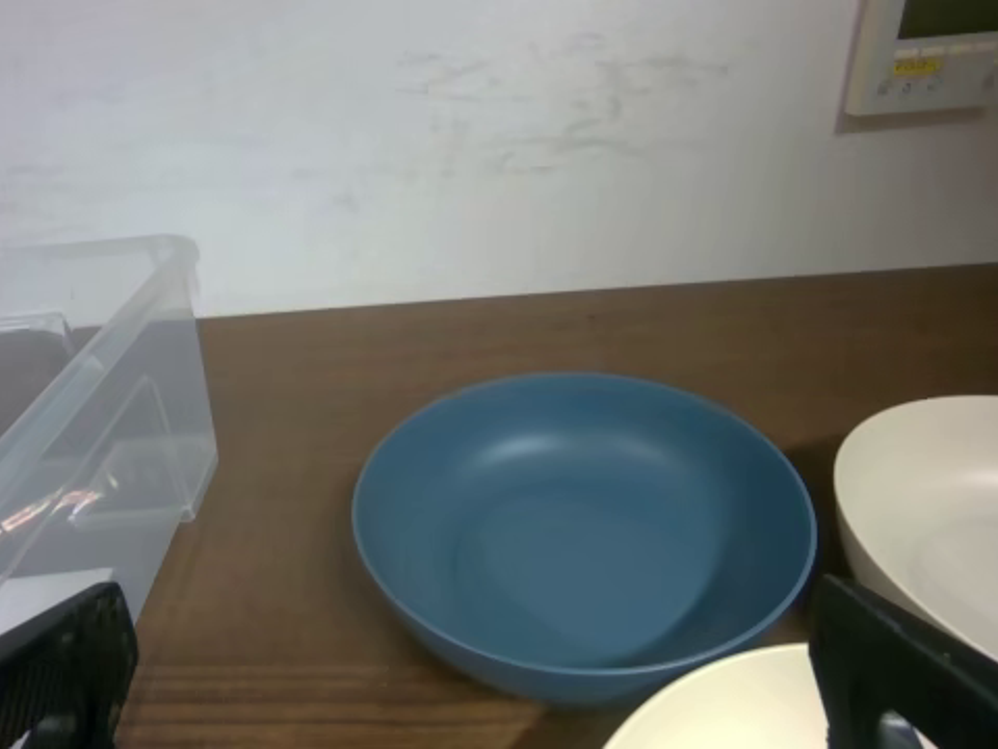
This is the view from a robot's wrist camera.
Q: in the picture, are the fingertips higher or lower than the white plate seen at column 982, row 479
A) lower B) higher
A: A) lower
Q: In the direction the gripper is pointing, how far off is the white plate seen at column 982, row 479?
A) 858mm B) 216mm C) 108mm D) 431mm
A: B) 216mm
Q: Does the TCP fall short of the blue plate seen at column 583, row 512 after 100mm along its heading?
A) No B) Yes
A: B) Yes
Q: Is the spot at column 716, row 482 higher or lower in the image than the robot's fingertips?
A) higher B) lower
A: A) higher
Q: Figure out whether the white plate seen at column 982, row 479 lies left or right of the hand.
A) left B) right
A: B) right
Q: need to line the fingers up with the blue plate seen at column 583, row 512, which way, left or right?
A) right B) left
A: A) right
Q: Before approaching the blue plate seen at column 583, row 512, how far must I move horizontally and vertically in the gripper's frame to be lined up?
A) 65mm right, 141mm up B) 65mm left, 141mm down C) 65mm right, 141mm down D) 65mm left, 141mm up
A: C) 65mm right, 141mm down
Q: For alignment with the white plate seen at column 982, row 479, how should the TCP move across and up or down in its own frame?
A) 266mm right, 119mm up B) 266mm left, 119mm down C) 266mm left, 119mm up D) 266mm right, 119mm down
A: D) 266mm right, 119mm down
